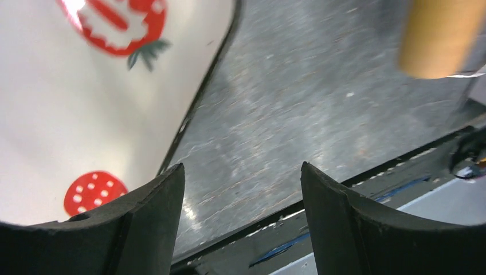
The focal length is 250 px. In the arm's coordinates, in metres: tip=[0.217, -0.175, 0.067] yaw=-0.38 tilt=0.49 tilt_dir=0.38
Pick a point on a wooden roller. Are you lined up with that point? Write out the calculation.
Wooden roller: at (444, 24)
Spot straight below the gripper: (218, 127)
Offset right in the image ≈ 0.124 m
Offset up in the image ≈ 0.075 m
Image right, in the arm's axes = (cos(yaw), sin(yaw)) = (cos(-0.38), sin(-0.38)) = (0.929, -0.371)
Image up, in the arm's axes = (-sin(yaw), cos(yaw)) = (0.371, 0.929)
Move = offset right * image right + offset up * image up = 0.124 * (0.929, -0.371) + 0.075 * (0.371, 0.929) = (0.143, 0.024) m
New position = tip + move = (0.217, -0.175) + (0.143, 0.024) = (0.360, -0.151) m
Length of the move = sqrt(0.143^2 + 0.024^2) = 0.145 m
Lined up (within 0.02 m)? 0.145 >= 0.02, so no
